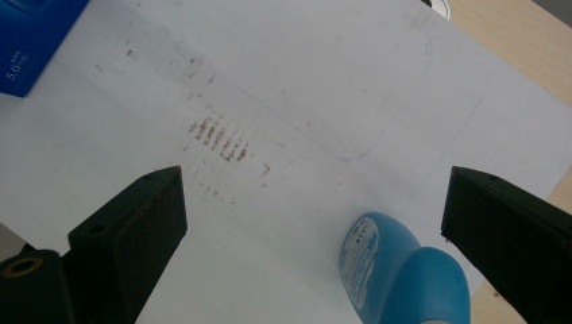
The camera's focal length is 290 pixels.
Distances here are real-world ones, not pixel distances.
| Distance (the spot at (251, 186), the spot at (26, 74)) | 0.29m |
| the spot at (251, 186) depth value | 0.34m |
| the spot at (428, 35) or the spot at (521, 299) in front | the spot at (521, 299) |
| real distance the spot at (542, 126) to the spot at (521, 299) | 0.36m |
